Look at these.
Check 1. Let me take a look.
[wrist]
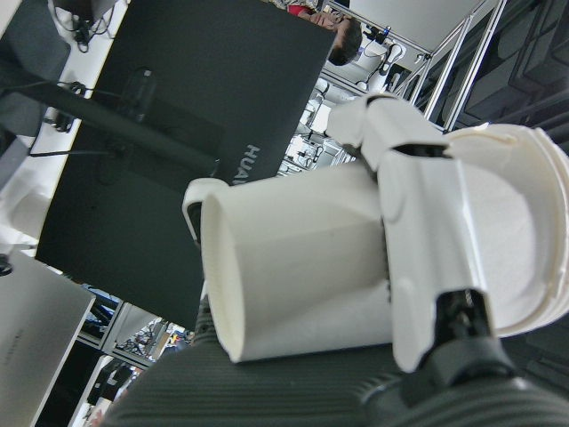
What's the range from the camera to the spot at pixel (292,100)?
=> 63.5 cm
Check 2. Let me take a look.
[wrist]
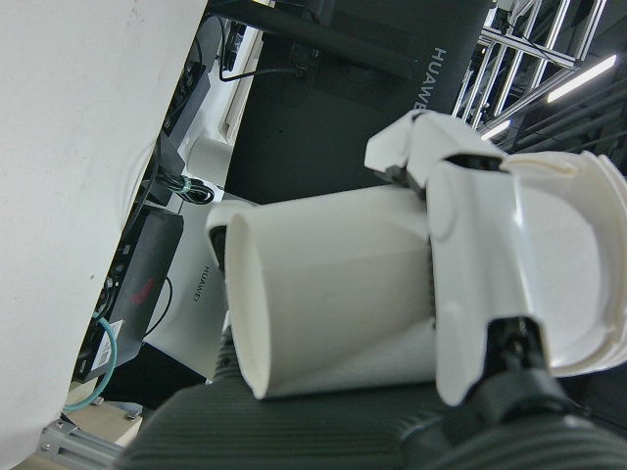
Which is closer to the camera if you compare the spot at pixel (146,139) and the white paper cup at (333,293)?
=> the white paper cup at (333,293)
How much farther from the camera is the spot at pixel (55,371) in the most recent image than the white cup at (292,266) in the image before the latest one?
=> 38.8 cm
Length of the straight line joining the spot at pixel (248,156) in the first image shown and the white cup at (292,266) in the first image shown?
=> 55.0 cm
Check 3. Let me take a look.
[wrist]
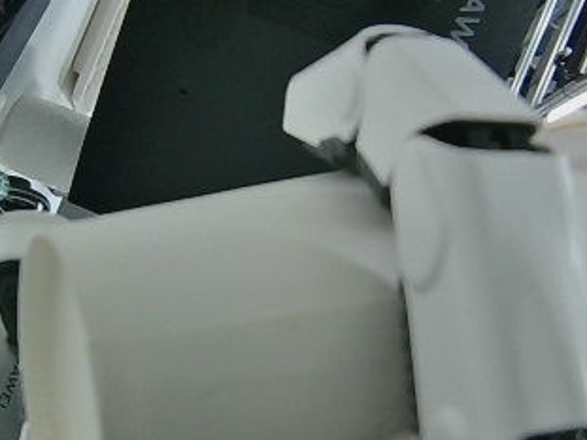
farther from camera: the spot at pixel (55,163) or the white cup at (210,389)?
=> the spot at pixel (55,163)
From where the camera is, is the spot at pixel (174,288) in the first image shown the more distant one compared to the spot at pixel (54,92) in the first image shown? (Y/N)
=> Y
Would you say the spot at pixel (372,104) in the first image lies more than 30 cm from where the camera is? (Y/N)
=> N
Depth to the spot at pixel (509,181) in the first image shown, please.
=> 12.3 cm
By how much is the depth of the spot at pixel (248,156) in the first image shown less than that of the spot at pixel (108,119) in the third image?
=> 12.5 cm
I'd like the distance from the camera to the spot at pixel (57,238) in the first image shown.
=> 67.3 cm
